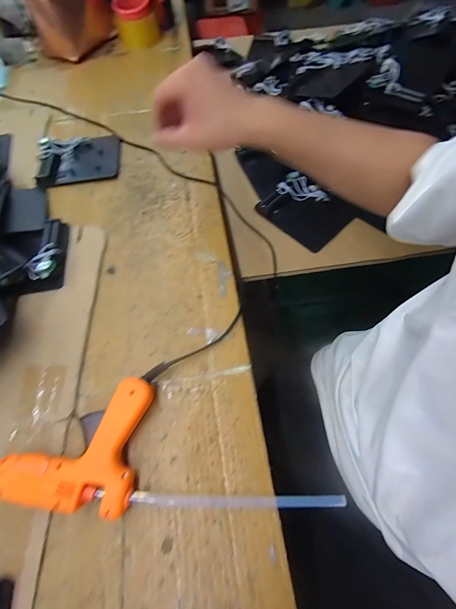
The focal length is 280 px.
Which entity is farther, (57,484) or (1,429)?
(1,429)

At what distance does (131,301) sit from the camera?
1.145 ft

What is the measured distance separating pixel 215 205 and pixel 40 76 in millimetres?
598

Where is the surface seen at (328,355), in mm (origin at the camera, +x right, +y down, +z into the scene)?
(160, 81, 444)

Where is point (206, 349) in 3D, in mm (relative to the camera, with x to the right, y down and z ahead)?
(-24, 51, 315)

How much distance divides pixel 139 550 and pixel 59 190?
0.48 metres

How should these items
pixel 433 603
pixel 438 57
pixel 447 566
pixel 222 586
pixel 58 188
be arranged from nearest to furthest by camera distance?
pixel 222 586
pixel 447 566
pixel 433 603
pixel 58 188
pixel 438 57

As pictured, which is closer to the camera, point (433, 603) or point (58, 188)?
point (433, 603)

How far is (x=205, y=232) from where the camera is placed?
0.40m

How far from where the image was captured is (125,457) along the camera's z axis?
0.27 m

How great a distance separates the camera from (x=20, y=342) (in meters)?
0.32

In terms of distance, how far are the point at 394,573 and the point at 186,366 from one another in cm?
33.9

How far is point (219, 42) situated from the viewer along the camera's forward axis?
0.74 metres

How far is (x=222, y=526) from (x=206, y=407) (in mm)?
99

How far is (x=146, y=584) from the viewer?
0.740 feet

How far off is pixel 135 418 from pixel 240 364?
119mm

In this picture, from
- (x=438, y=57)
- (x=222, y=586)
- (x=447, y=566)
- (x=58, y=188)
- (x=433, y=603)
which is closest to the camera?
(x=222, y=586)

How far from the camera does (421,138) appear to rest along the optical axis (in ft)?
0.97

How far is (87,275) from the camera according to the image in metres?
0.36

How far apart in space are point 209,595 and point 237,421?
131 mm

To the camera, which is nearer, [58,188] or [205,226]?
[205,226]

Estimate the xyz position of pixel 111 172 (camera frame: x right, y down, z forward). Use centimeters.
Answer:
(-19.0, -21.5, 45.5)

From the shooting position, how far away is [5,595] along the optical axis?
0.22m
